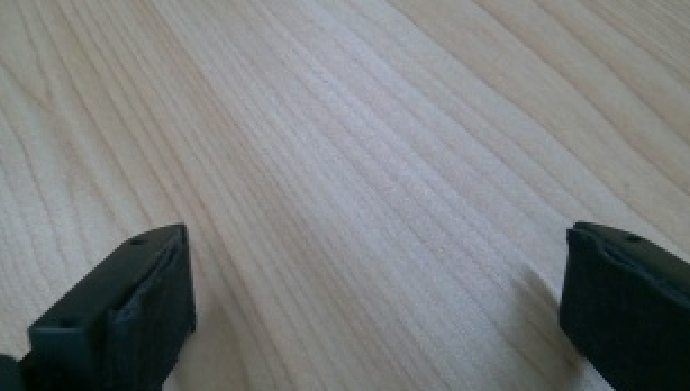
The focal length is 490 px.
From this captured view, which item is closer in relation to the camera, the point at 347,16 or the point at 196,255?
the point at 196,255

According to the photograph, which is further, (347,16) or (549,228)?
(347,16)

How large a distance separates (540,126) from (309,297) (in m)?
0.072

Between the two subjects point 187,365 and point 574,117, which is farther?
point 574,117

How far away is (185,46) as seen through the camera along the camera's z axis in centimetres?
13.4

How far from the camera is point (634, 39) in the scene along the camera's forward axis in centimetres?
13.9

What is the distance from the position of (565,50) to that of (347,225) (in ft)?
0.262

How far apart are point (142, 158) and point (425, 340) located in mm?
78

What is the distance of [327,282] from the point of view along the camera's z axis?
10.5 centimetres

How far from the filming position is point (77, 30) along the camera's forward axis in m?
0.136

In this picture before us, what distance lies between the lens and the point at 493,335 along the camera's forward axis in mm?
101

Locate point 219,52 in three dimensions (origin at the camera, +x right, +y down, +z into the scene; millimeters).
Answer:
(-34, -39, 133)

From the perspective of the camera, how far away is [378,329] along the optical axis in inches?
3.96

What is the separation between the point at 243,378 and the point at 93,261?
0.140ft

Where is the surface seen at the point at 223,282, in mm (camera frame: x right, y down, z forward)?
(-26, 19, 104)

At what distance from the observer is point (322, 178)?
0.382 feet

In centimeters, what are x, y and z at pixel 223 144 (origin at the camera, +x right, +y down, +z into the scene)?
(-3.0, -1.2, 12.0)

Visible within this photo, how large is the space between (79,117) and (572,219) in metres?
0.122

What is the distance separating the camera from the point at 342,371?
0.097m

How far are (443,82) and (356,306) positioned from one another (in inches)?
2.55

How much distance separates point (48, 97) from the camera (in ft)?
0.412
